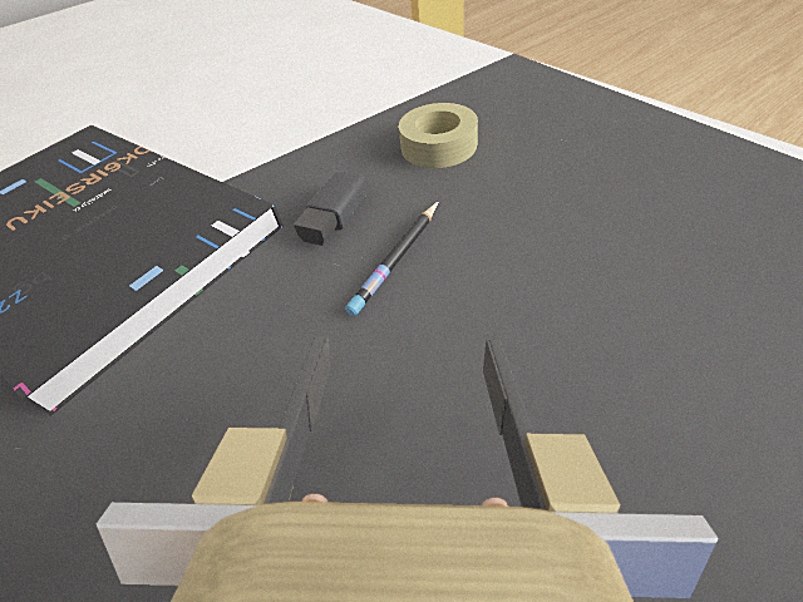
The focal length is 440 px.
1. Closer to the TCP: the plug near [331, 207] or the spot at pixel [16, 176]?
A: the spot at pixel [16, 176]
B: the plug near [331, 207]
B: the plug near [331, 207]
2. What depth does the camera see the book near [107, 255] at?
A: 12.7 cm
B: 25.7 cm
B: 25.7 cm
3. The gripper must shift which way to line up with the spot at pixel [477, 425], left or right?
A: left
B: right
B: right
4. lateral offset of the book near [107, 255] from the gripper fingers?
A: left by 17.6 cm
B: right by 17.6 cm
A: left by 17.6 cm
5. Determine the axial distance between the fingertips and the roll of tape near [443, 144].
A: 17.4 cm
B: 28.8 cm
A: 17.4 cm
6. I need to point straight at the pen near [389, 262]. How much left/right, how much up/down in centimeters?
Left by 1.0 cm, then up by 0.1 cm.
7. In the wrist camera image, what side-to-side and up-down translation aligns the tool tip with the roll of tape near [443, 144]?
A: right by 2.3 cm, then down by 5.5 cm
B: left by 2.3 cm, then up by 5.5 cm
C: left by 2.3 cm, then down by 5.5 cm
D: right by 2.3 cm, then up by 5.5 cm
D: right by 2.3 cm, then up by 5.5 cm
